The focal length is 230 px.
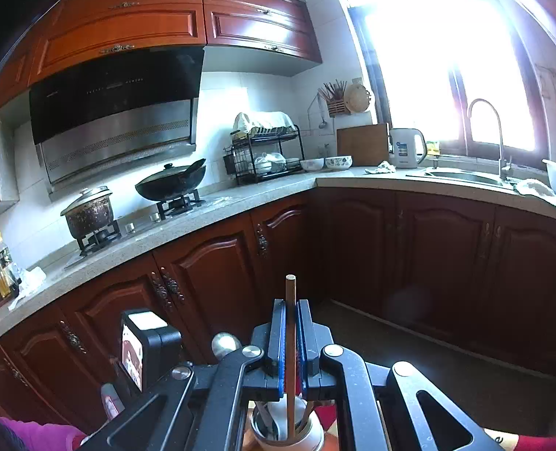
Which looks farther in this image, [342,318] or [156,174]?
[342,318]

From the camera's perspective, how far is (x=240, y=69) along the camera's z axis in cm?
127.2

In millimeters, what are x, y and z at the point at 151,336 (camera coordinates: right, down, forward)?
(-89, 74, 124)

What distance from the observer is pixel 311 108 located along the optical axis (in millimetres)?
1568

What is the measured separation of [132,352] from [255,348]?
13.3 cm

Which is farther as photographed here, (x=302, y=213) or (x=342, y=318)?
(x=342, y=318)

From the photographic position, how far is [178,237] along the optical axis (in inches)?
27.40

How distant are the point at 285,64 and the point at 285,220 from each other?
1178mm

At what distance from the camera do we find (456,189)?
22.72 inches

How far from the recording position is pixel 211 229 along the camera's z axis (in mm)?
774

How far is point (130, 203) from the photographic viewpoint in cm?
102.4

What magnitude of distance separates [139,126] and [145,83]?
229 mm

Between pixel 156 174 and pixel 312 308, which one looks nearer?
pixel 156 174

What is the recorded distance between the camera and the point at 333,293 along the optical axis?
124.7cm

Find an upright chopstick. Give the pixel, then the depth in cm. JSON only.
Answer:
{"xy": [291, 289], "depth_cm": 11.1}

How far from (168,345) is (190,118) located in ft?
3.973

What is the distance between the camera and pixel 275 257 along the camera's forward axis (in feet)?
3.230

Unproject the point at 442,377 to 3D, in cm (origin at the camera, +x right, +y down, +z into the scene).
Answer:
(71.2, 63.4, 60.9)
